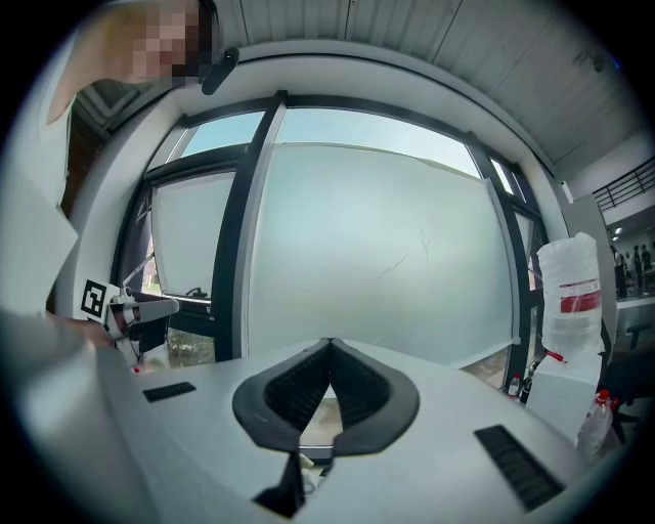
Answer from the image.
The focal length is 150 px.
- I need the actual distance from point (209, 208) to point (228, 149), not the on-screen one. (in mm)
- approximately 327 millimeters
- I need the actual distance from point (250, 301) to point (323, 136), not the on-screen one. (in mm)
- approximately 996 millimeters
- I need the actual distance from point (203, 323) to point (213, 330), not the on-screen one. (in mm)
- approximately 83 millimeters
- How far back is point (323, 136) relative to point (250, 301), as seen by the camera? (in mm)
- approximately 205 millimeters
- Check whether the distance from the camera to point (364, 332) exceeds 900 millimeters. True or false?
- false
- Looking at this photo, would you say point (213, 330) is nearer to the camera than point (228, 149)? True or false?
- true
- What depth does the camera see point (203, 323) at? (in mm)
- approximately 474 millimeters
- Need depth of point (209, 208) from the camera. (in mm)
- approximately 675 millimeters
